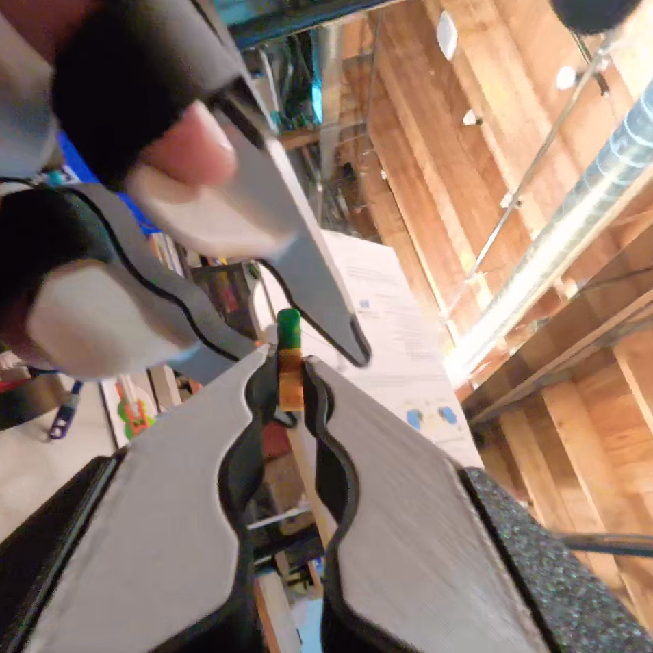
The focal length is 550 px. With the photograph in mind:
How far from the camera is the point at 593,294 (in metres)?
2.700

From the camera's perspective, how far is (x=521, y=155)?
4.234 meters

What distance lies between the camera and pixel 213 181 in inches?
4.91

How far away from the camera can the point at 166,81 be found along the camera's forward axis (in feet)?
0.391

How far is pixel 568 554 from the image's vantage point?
0.251ft

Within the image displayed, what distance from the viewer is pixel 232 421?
102 millimetres

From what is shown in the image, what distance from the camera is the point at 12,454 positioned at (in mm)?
290

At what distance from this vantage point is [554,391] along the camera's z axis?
16.320ft

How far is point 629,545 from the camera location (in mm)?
3783
